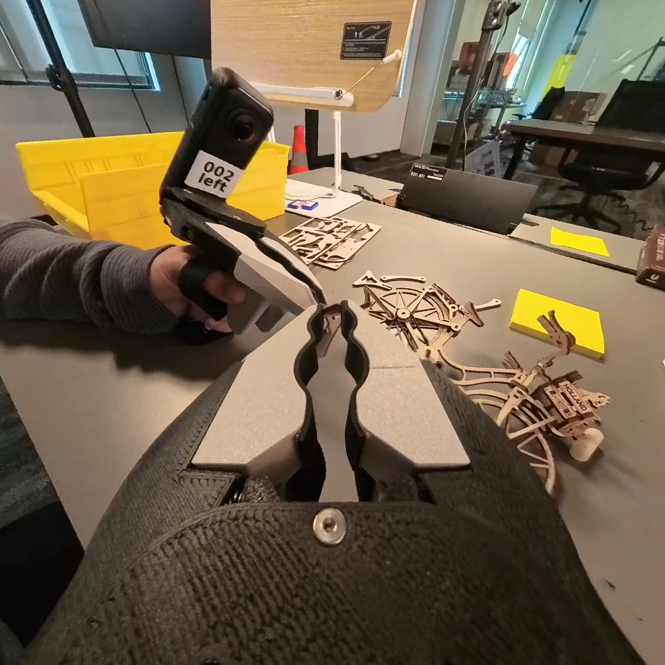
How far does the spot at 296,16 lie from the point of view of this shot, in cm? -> 42 centimetres.
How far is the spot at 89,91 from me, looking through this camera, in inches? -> 73 inches.
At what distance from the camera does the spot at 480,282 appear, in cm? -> 35 centimetres.
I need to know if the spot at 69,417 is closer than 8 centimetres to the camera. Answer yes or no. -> No.
